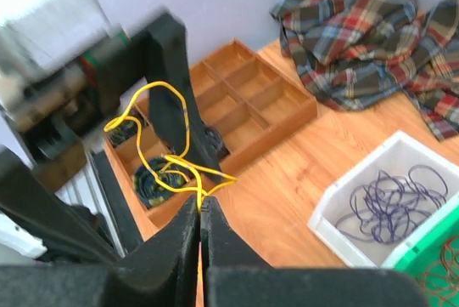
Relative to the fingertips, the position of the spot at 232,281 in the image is lower.
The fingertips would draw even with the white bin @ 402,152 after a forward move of 10 in.
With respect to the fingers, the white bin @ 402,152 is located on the right.
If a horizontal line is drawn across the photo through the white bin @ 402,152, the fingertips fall below it.
